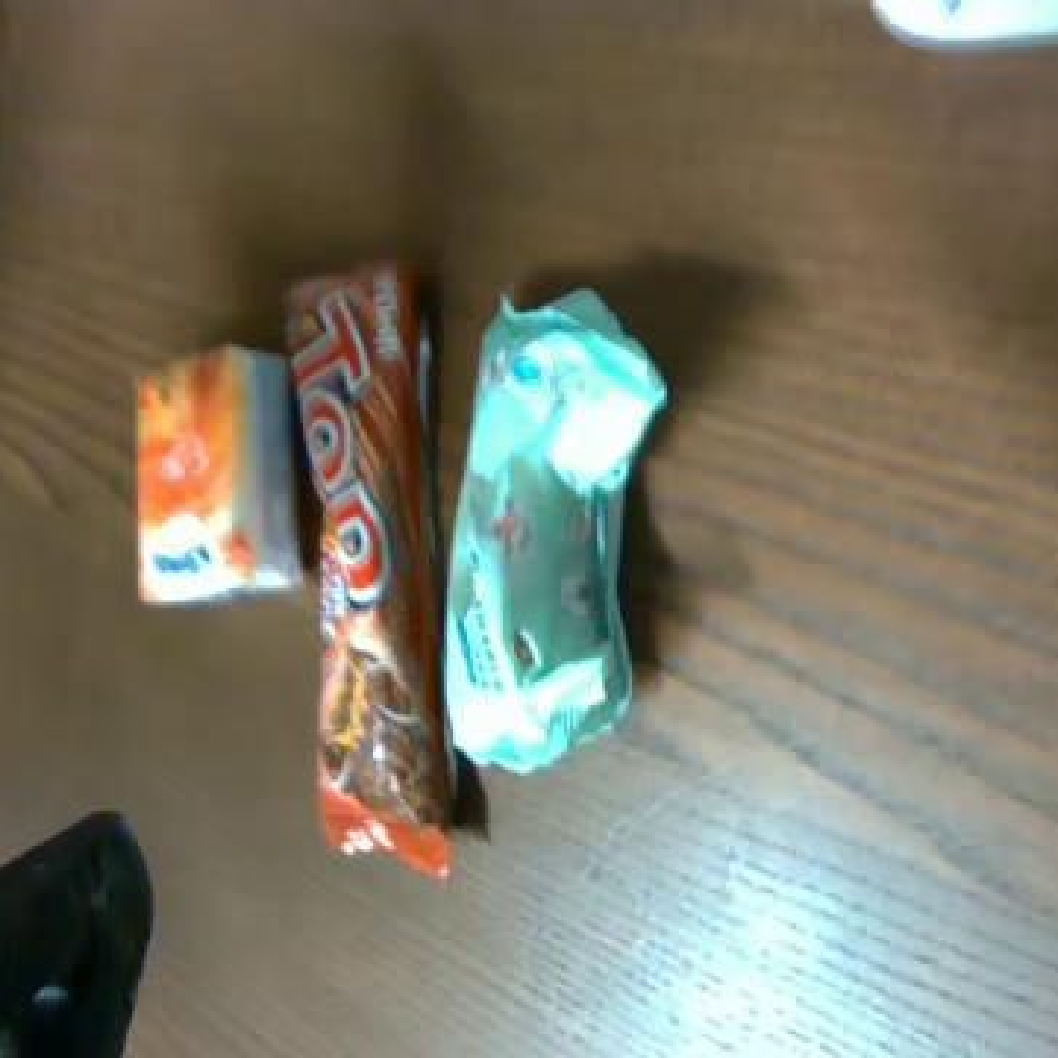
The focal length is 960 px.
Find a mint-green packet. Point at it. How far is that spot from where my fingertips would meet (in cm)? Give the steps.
Where the fingertips would meet: pixel (597, 875), depth ≈ 9.5 cm
Mint-green packet: pixel (571, 392), depth ≈ 21.4 cm
Ahead = object depth − fingertip depth = 21.4 − 9.5 = 11.9 cm
Right of the fingertips ≈ -0.6 cm
Down from the fingertips ≈ -6.4 cm
Distance = √(ahead² + right² + down²) = √(11.9² + (-0.6)² + (-6.4)²) = 13.5 cm
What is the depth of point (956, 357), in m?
0.22
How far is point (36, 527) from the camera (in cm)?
36.9
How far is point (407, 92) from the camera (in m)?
0.29
